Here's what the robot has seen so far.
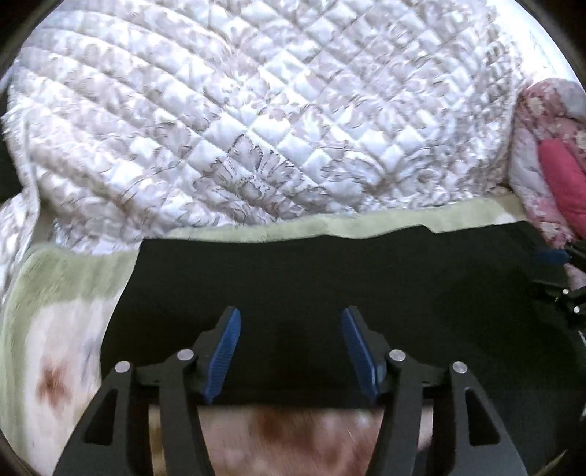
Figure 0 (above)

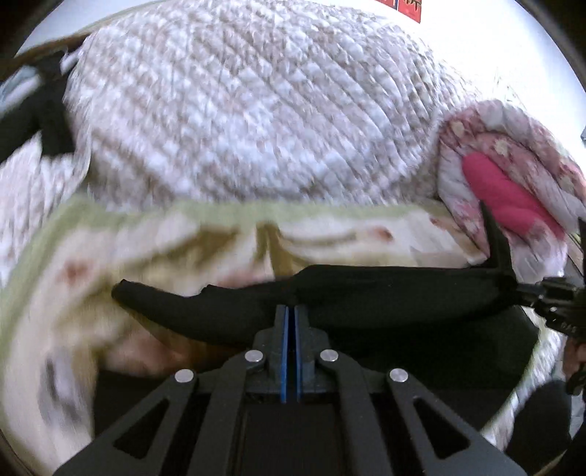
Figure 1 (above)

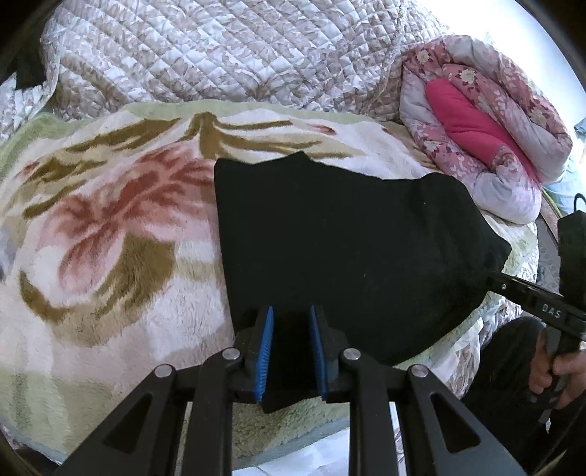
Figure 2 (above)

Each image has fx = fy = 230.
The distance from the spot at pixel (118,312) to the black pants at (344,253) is 16.9 cm.
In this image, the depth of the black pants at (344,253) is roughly 16.6 cm.
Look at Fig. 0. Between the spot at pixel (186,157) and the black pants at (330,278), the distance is 18.4 cm.
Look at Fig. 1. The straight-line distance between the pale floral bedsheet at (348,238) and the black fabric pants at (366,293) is 21.9 cm.
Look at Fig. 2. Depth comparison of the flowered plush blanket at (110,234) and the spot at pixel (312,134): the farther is the spot at pixel (312,134).
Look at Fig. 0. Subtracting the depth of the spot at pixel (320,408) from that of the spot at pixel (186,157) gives 7.3 cm.
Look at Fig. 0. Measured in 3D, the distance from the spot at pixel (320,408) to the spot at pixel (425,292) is 12.5 cm.
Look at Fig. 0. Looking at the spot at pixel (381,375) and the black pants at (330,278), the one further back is the black pants at (330,278).
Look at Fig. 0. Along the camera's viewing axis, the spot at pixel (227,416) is 12.8 cm out.
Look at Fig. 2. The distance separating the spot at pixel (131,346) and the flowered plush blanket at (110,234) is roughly 10.4 cm.
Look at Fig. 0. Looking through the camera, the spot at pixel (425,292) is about 16.3 cm away.
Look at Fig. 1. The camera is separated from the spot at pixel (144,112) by 28.2 cm.
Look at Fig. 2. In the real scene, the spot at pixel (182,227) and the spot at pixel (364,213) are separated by 16.4 cm, point to point.
